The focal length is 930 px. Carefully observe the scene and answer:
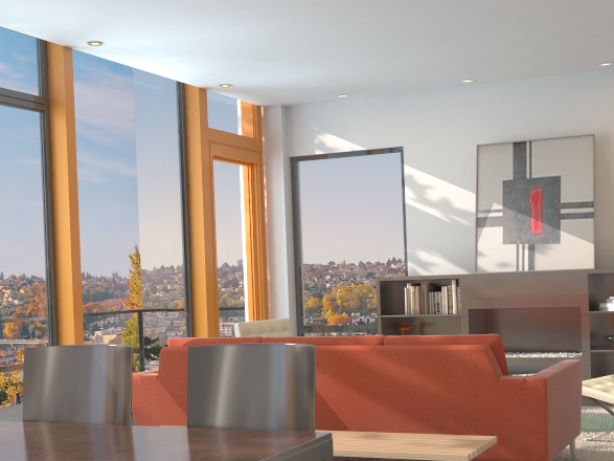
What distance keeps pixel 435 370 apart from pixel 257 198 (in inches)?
236

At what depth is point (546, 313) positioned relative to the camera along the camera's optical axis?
865 cm

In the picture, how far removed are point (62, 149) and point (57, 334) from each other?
59.8 inches

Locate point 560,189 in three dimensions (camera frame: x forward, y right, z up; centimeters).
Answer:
(907, 251, 41)

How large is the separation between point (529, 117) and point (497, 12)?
259cm

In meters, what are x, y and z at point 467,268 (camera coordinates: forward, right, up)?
(9.72, 1.69, -0.40)

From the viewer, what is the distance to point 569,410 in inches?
200

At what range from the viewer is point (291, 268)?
10638 millimetres

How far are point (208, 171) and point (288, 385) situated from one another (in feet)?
22.3

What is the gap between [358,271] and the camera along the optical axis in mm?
10372

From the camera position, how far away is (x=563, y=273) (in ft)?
28.1

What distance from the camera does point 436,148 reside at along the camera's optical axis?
9.92m

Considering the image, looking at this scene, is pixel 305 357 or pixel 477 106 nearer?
pixel 305 357

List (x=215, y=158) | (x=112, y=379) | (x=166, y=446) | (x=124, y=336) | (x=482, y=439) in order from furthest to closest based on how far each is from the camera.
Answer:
(x=215, y=158) → (x=124, y=336) → (x=482, y=439) → (x=112, y=379) → (x=166, y=446)

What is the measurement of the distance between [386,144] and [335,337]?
5.32 metres

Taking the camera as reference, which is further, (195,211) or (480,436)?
(195,211)

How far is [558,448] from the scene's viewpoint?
4.82m

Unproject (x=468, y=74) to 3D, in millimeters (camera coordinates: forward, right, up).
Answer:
(9265, 1610, 1549)

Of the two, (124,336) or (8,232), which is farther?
(124,336)

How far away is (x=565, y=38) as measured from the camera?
789 centimetres

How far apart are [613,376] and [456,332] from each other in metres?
3.35

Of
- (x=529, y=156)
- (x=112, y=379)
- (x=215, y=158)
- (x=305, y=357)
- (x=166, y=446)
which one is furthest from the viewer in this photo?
(x=215, y=158)

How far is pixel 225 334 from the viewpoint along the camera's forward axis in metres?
9.94
